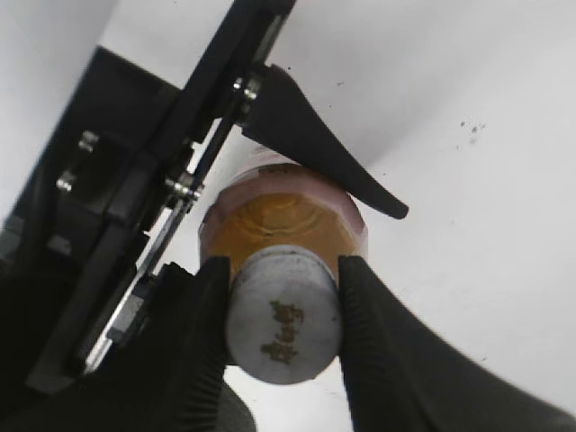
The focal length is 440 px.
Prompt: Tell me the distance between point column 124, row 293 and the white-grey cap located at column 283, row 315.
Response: 0.072 m

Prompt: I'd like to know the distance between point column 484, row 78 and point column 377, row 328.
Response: 0.281 m

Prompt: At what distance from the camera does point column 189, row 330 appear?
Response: 0.082 m

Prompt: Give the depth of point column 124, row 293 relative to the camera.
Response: 0.148 m

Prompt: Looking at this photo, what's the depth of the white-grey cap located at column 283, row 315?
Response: 0.101 m

